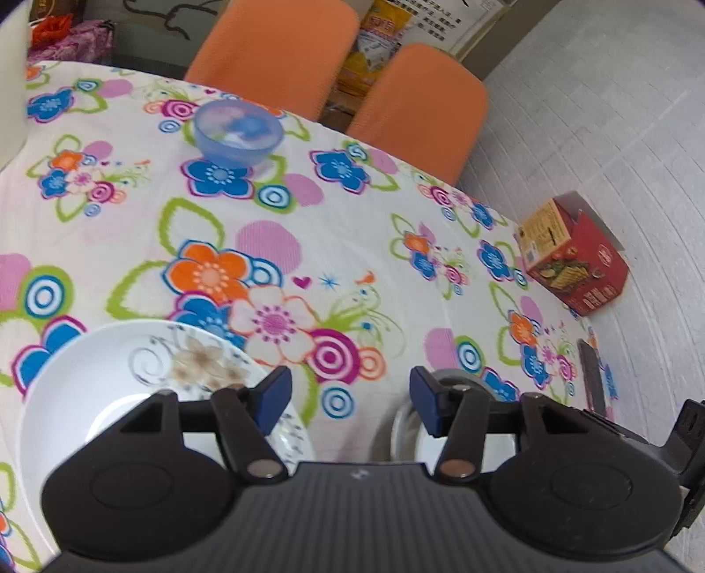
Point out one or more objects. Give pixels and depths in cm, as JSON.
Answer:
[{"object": "red cracker box", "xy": [573, 256], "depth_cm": 48.9}, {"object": "dark phone", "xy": [593, 381], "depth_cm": 48.5}, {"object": "translucent blue bowl", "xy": [238, 137], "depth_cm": 33.1}]

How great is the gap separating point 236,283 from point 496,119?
115.9 cm

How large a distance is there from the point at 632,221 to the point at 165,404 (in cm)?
83.4

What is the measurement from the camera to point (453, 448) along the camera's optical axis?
0.222 feet

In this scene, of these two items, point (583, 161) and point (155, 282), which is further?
point (583, 161)

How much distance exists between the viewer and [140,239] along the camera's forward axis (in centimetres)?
22.0

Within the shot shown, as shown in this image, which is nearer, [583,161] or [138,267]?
[138,267]

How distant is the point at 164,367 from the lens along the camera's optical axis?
6.75 inches

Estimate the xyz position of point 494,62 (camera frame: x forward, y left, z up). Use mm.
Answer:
(1044, -546, 961)

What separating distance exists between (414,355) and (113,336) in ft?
0.834

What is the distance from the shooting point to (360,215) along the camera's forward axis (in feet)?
1.232

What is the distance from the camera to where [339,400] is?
9.74 inches

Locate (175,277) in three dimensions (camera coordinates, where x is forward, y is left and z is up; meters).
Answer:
(0.225, 0.146, 0.012)

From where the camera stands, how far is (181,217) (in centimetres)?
25.1

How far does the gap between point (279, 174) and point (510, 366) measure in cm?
36.3

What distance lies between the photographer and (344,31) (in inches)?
24.03

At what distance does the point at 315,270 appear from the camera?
0.988 ft

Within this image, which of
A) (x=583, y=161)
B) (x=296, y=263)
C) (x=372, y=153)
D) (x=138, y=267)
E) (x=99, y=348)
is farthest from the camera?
(x=583, y=161)
